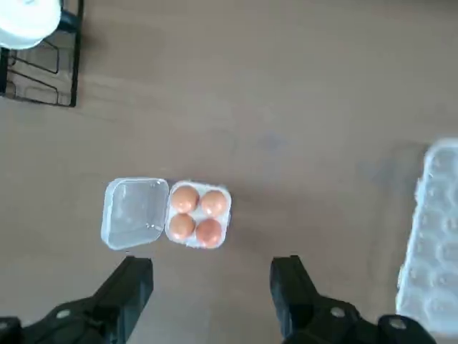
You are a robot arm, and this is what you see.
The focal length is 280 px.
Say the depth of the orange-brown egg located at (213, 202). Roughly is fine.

~0.44 m

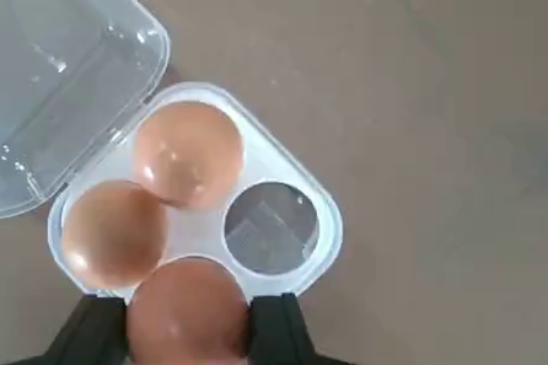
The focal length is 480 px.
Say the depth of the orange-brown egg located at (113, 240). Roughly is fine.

~0.18 m

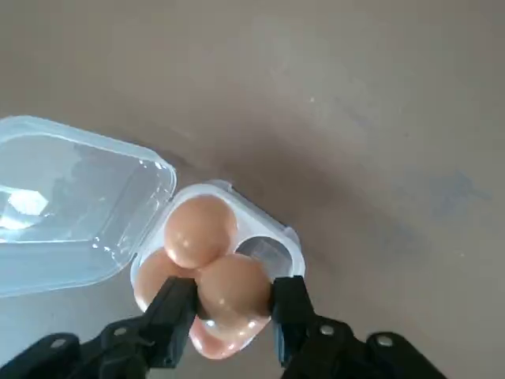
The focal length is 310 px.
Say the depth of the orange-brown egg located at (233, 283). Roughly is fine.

~0.13 m

